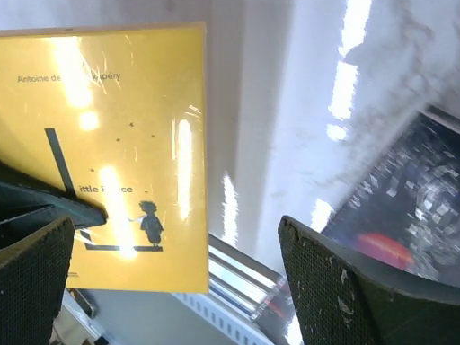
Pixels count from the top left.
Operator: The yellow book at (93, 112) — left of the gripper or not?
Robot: yes
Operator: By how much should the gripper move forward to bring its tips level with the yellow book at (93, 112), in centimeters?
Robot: 7.1 centimeters
